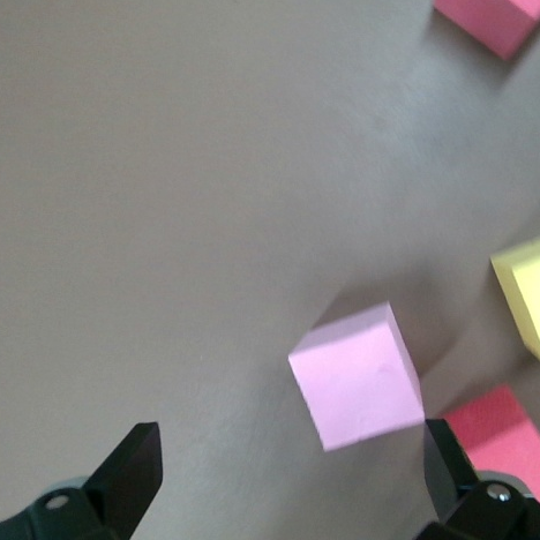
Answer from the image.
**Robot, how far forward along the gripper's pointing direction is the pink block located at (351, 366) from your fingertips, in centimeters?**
9.4 cm

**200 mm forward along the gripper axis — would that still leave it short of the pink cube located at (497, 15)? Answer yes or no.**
No

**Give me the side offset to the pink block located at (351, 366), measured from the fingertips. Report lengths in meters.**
0.028 m right

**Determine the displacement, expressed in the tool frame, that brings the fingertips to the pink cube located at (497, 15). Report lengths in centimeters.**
10.6 cm right, then 18.4 cm up, then 9.5 cm forward

